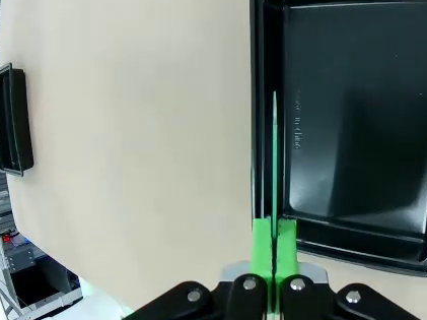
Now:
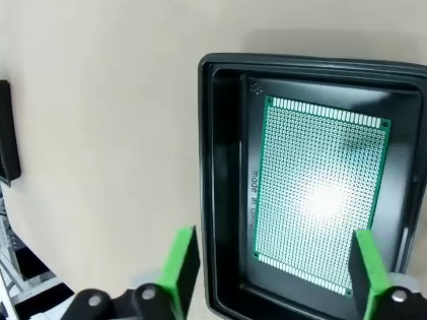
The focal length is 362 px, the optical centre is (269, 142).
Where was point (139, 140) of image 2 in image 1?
[175, 91]
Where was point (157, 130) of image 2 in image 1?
[196, 76]
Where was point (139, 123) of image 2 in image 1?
[176, 74]
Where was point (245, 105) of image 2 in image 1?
[287, 33]
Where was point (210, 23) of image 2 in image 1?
out of view
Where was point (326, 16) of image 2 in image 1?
out of view
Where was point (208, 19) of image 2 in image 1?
out of view
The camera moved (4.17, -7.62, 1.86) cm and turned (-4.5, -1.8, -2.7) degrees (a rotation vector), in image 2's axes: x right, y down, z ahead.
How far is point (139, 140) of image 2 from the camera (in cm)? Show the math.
Same point in image 1: (175, 91)
Lens distortion: too large to triangulate
Estimated depth ≈ 31.0 cm
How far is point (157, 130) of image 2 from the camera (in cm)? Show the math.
Same point in image 1: (196, 76)
Lens distortion: small
Corrected for the turn = (196, 76) rotated by (4.5, 1.8, 2.7) degrees = (210, 43)
Parallax in y = 43 − 130 = -87 px
Pixels from centre = 43 − 142 = -99 px
Depth = (focal length × move down − pixels from centre × move ahead) / parallax = (362 × (-7.62) − (-99) × 1.86) / (-87) = (-2758.44 − (-184.14)) / (-87) = -2574.3 / (-87) = 29.6 cm
